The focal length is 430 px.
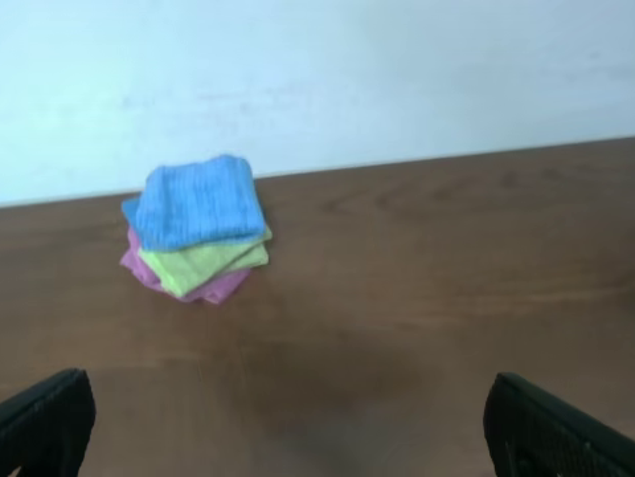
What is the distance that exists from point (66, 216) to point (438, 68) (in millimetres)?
688

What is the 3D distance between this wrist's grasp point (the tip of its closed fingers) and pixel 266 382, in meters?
0.446

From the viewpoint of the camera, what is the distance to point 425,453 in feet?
1.532

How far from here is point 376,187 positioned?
77.2 cm

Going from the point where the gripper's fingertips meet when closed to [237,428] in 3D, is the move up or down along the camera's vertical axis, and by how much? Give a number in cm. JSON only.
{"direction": "down", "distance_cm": 17.9}

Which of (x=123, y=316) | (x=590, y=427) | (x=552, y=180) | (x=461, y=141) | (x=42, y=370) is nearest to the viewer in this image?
(x=590, y=427)

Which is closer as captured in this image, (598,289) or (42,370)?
(42,370)

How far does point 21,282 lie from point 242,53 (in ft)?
1.586

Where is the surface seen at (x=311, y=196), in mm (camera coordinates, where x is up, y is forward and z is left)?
(72, 750, 12)

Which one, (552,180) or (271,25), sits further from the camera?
(552,180)

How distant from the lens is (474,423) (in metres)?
0.492

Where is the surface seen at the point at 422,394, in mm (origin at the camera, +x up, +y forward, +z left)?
(-182, 512, -122)

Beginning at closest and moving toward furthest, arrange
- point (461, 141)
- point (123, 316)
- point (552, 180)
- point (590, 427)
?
point (590, 427) → point (123, 316) → point (552, 180) → point (461, 141)

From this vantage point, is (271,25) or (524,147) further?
(524,147)

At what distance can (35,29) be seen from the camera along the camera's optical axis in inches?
22.88

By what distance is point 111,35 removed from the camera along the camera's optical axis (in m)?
0.608

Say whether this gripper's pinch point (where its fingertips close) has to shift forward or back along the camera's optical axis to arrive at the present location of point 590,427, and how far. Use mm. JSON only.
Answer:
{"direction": "back", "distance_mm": 24}

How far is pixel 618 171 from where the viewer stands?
820 millimetres

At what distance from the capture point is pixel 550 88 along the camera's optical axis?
832 mm

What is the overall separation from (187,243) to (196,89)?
0.299 metres

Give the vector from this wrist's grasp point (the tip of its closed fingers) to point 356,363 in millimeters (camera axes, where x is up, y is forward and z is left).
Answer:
(-121, 442, -55)

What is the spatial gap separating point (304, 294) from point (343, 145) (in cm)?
33.3

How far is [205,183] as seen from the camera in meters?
0.562

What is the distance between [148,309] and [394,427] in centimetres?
35.1

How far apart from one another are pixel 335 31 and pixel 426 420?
57.1 cm

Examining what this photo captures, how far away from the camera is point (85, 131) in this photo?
0.687 metres

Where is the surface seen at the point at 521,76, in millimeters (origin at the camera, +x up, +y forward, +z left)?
(293, 803, -367)
